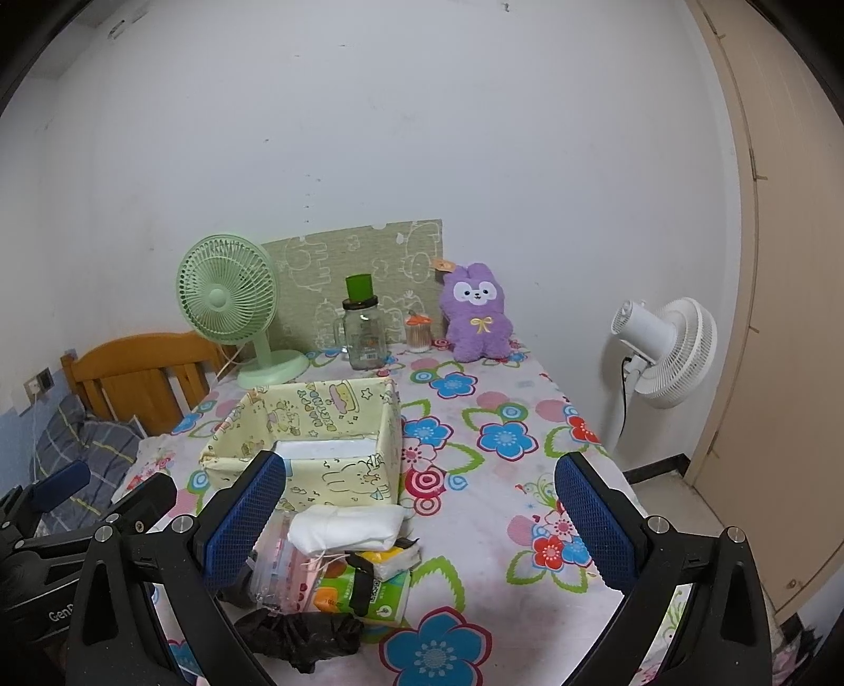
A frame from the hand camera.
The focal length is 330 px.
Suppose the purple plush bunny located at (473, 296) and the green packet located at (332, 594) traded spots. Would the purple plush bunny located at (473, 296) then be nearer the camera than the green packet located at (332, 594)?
yes
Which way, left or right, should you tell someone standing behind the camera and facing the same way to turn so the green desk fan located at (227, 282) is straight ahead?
left
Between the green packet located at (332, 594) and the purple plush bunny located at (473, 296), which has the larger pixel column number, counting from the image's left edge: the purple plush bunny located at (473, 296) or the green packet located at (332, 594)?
the purple plush bunny
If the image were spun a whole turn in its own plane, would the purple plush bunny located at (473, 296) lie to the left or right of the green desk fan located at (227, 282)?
right
